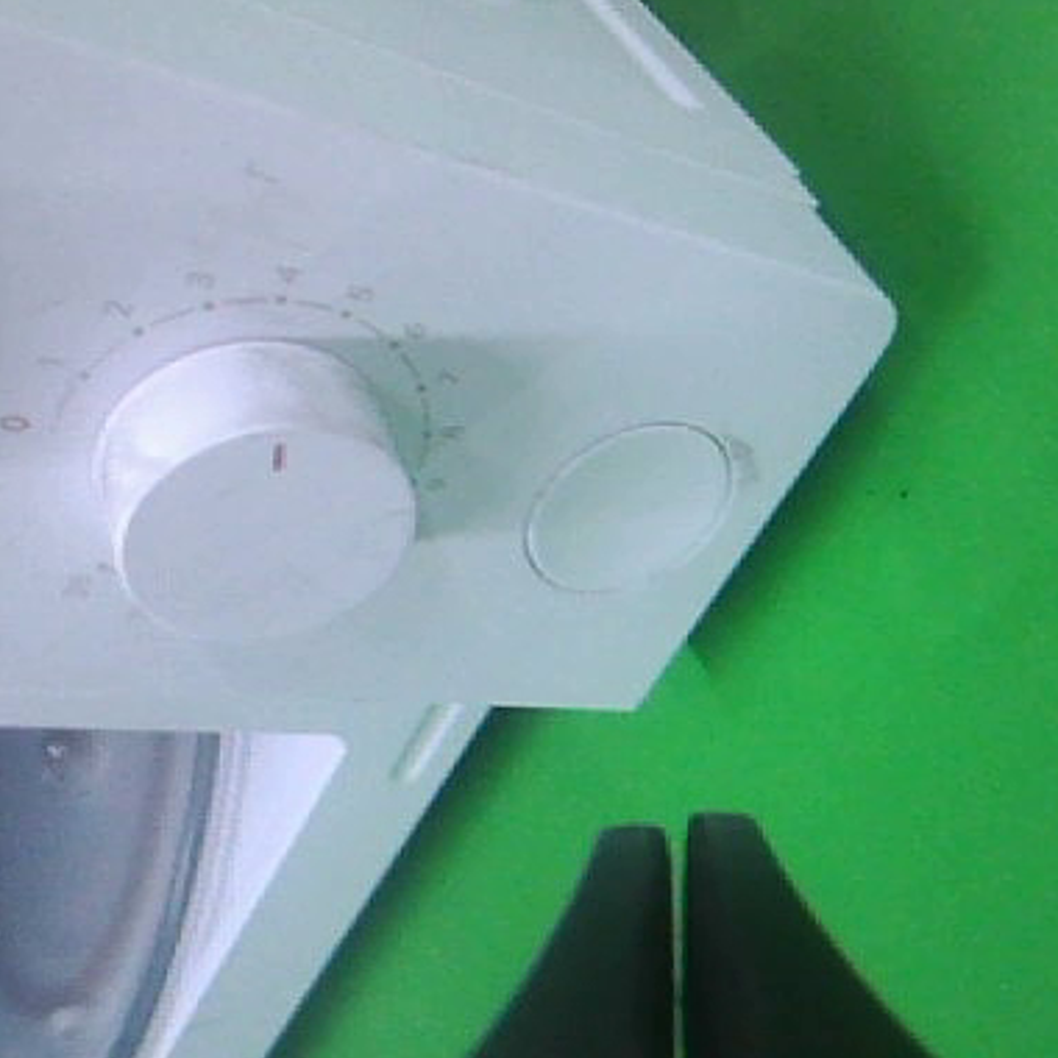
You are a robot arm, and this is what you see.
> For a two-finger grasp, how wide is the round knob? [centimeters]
3.4 cm
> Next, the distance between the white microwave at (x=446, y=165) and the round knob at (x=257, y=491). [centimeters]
4.4 cm
